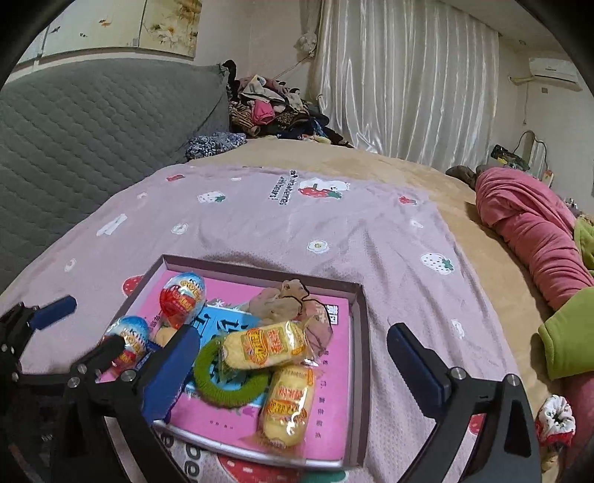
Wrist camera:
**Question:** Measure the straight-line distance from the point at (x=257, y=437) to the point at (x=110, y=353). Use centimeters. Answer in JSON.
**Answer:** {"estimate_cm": 14.9}

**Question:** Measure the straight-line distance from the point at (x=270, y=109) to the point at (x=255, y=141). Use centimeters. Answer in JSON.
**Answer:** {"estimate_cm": 37.0}

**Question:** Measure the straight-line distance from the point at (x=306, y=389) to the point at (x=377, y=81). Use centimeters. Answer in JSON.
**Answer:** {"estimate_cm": 248.1}

